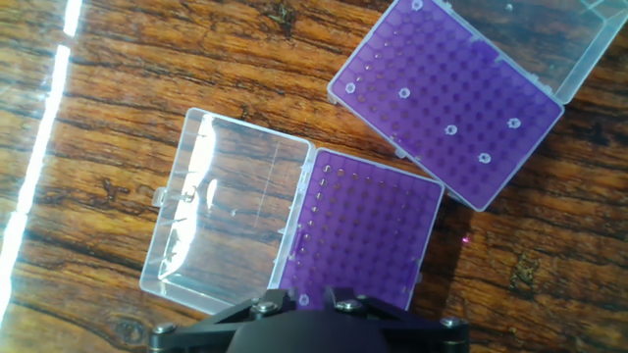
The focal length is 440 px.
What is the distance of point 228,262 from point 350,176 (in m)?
0.11

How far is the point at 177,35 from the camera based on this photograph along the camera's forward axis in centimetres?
30.6

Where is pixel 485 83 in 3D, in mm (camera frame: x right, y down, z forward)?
(101, -53, 266)

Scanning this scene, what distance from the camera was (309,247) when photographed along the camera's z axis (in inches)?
10.67

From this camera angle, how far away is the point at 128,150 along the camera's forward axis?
0.31 m

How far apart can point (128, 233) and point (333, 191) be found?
153 millimetres

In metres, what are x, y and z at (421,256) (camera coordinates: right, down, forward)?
(0.064, 0.051, 0.271)

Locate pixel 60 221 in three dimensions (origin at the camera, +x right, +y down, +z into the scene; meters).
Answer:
(-0.179, 0.034, 0.311)

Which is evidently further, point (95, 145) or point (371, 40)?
point (95, 145)

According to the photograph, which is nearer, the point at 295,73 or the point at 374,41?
the point at 374,41

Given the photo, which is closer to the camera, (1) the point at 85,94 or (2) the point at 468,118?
(2) the point at 468,118

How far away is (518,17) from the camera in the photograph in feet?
1.01

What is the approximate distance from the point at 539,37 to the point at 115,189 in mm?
313

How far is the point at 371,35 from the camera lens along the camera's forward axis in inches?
10.47

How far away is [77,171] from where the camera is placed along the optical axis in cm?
31.0

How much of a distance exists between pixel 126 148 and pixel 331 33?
163mm

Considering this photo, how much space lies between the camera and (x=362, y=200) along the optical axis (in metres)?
0.27

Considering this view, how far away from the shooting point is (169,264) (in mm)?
314

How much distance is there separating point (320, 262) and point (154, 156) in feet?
0.46

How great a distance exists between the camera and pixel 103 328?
316 millimetres

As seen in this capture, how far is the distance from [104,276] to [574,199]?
0.34 meters
